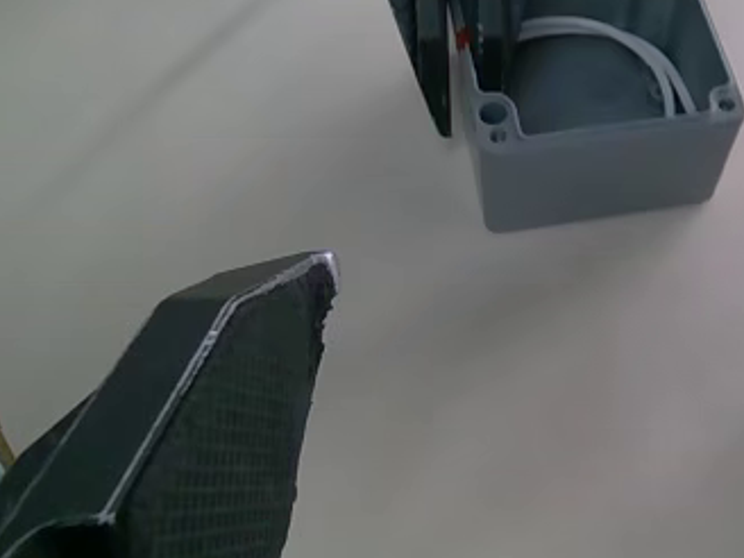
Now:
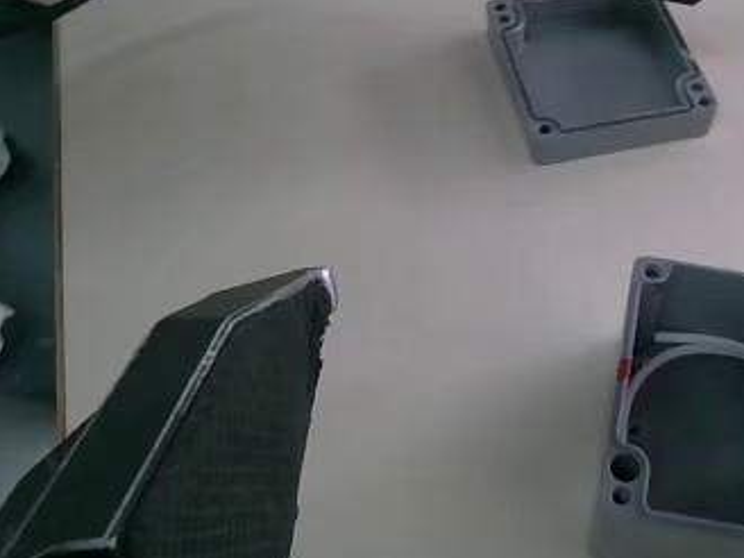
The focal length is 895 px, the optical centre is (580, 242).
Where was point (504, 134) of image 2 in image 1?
out of view
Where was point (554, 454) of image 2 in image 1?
[428, 165]
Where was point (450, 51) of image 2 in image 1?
out of view
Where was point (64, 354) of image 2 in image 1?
out of view
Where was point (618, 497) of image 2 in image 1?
[493, 135]
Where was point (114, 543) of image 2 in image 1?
on the gripper
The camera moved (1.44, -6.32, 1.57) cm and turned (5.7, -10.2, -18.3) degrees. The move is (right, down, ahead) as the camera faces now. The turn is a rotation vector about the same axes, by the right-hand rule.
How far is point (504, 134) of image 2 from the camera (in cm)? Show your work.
Same point in image 1: out of view, so can't triangulate
Depth by eye ≈ 32.6 cm
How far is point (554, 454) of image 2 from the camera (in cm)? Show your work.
Same point in image 1: (428, 165)
Lens distortion: small
Corrected for the turn = (428, 165) rotated by (-5.7, 10.2, 18.3) degrees = (604, 235)
Disparity in y = 235 - 454 = -219 px
Pixels from centre = 235 - 242 = -7 px
Depth = (focal length · move down - pixels from centre · move ahead) / disparity = (895 · (-6.32) - (-7) · 1.57) / (-219) = (-5656.4 - (-10.99)) / (-219) = -5645.41 / (-219) = 25.8 cm
